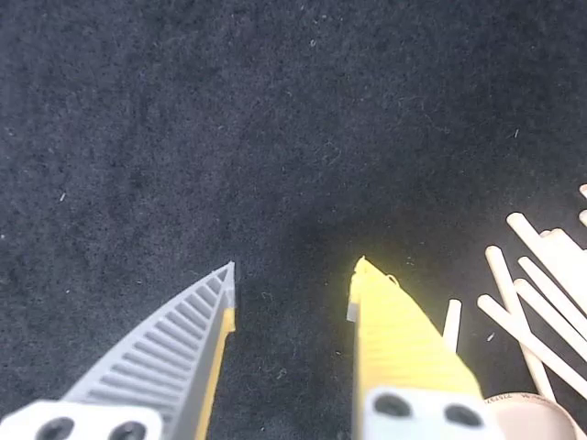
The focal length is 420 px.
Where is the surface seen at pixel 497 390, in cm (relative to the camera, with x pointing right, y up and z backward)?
(8.9, -7.3, -17.3)

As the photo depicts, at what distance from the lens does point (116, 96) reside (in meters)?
0.14

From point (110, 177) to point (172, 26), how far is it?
2.14 inches

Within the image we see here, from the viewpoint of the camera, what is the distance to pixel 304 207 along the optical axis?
0.15 meters

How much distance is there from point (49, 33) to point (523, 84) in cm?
15.8

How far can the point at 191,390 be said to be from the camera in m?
0.09

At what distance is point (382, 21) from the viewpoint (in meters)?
0.14

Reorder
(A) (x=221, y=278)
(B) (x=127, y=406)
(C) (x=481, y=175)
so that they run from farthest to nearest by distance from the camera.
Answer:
(C) (x=481, y=175) → (A) (x=221, y=278) → (B) (x=127, y=406)

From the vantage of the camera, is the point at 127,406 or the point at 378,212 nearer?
the point at 127,406

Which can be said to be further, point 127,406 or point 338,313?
point 338,313

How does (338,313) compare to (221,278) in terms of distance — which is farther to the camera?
(338,313)

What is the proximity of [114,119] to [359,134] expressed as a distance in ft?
0.27

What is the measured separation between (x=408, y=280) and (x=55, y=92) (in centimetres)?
14.1

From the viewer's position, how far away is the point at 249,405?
168 mm

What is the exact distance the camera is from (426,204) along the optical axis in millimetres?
153

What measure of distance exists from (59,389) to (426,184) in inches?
6.31

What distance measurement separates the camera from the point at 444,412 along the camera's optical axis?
0.241 feet

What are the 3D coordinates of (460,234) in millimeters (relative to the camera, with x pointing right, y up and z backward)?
(66, -7, -156)

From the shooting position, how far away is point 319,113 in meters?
0.14

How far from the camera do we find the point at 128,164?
5.67 inches

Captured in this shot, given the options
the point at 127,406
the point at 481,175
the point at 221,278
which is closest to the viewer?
the point at 127,406

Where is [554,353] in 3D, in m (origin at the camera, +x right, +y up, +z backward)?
(0.109, -0.056, -0.168)

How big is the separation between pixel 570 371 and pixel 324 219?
118mm
